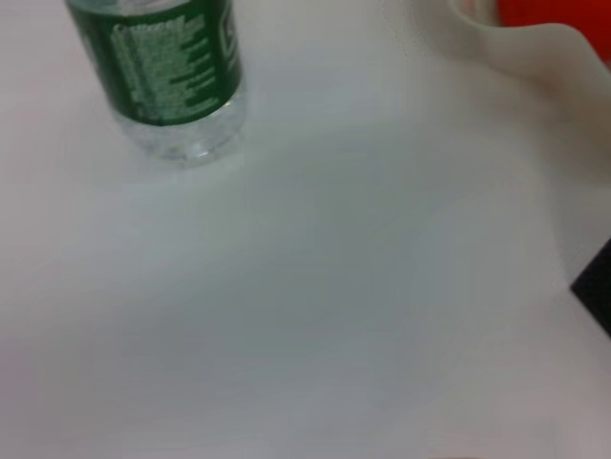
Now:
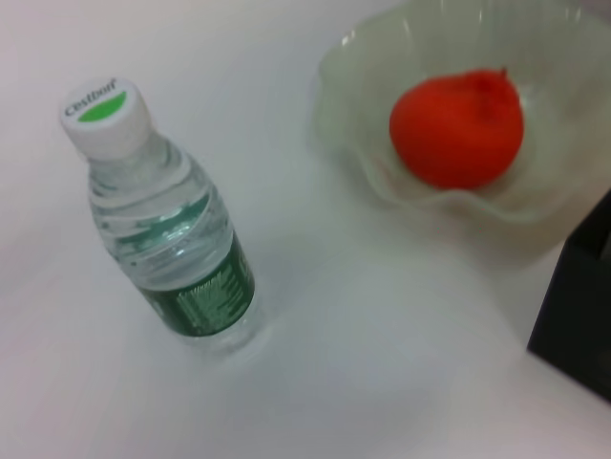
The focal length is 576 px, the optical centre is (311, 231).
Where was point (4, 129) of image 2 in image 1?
out of view
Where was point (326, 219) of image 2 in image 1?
[368, 52]
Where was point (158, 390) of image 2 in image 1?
[75, 181]
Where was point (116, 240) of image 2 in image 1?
out of view
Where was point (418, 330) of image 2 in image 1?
[437, 217]
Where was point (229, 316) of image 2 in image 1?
[187, 104]
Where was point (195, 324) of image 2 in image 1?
[135, 96]
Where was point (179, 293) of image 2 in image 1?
[116, 24]
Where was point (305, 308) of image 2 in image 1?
[299, 146]
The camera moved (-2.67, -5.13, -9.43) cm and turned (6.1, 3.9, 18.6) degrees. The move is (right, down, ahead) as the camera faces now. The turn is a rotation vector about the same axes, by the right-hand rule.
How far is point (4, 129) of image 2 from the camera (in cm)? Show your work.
Match in image 1: out of view, so can't triangulate
Estimated depth ≈ 49.0 cm
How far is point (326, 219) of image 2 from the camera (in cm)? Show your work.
Match in image 1: (368, 52)
Lens distortion: small
With the camera's turn undone = (368, 52) rotated by (-6.1, -3.9, -18.6) degrees = (280, 114)
Parallax in y = 114 − 219 = -105 px
Pixels from centre = 114 − 231 = -117 px
Depth = (focal length × move down − pixels from centre × move ahead) ÷ parallax = (576 × (-5.13) − (-117) × (-9.43)) ÷ (-105) = (-2954.88 − 1103.31) ÷ (-105) = -4058.19 ÷ (-105) = 38.6 cm
